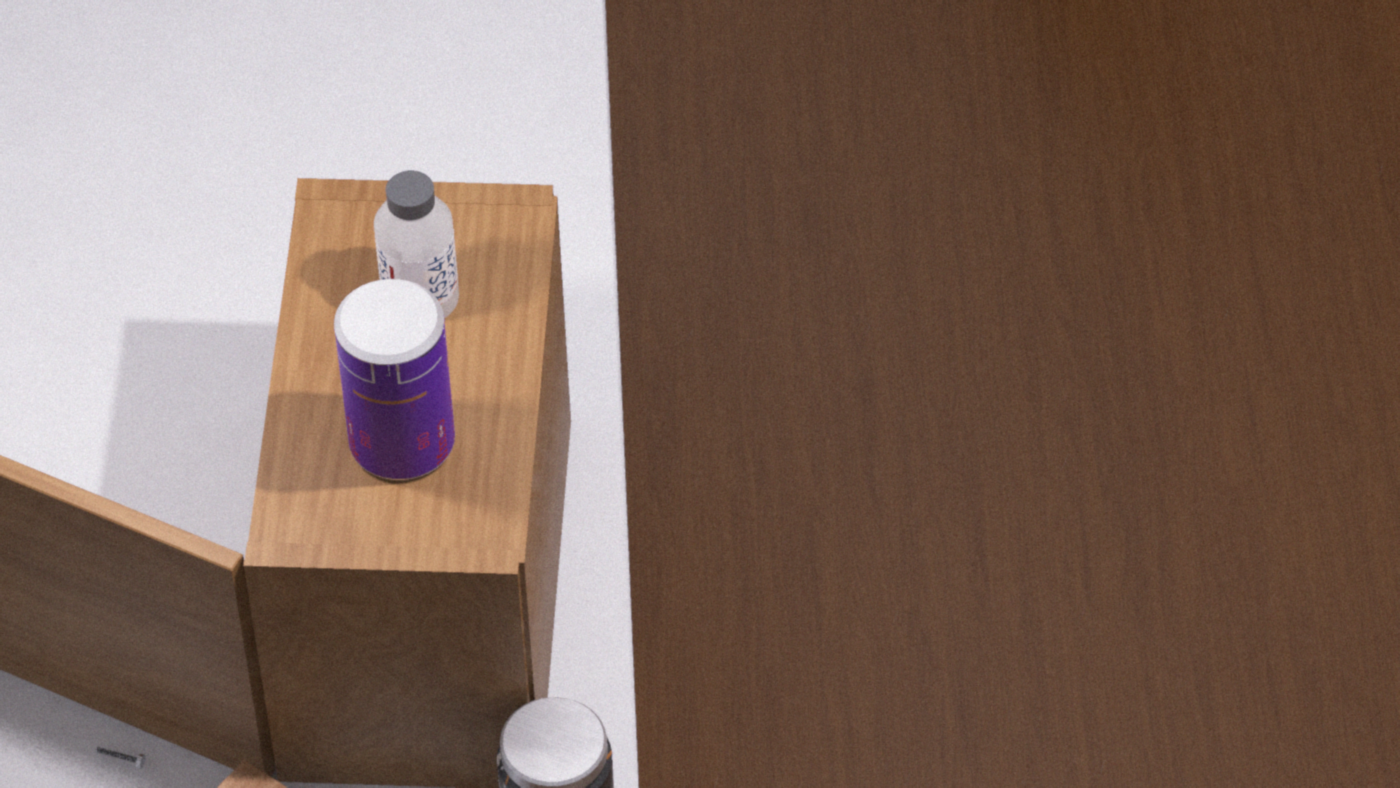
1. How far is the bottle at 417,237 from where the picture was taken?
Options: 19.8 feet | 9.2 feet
9.2 feet
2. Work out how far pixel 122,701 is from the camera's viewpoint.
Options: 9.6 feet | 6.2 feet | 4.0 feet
9.6 feet
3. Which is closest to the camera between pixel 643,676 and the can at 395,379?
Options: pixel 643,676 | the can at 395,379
the can at 395,379
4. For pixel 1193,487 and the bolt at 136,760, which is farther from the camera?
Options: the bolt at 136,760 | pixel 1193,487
pixel 1193,487
